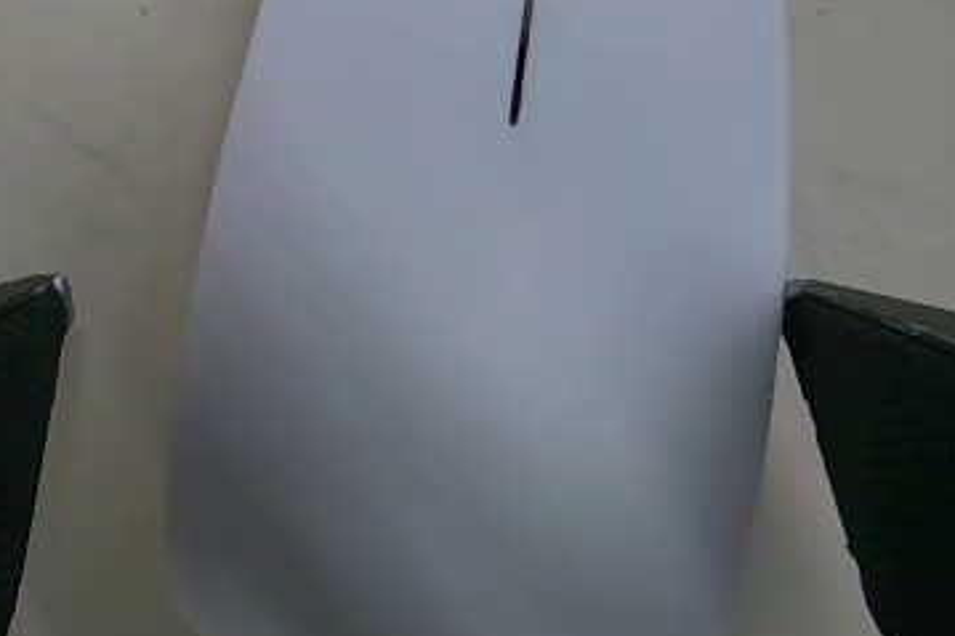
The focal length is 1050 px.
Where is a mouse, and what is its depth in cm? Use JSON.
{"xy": [466, 461], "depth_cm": 8.3}
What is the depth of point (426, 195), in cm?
9.3
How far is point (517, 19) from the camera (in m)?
0.104
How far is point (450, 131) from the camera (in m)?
0.097
